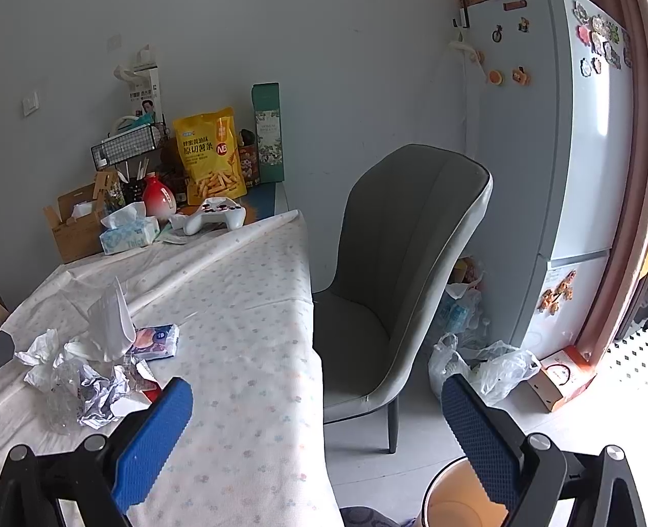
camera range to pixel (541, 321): 90.3 cm.
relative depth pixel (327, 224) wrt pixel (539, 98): 57.9 cm.
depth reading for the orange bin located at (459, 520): 49.9 cm.
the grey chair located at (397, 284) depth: 74.5 cm.
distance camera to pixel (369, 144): 111.3 cm.
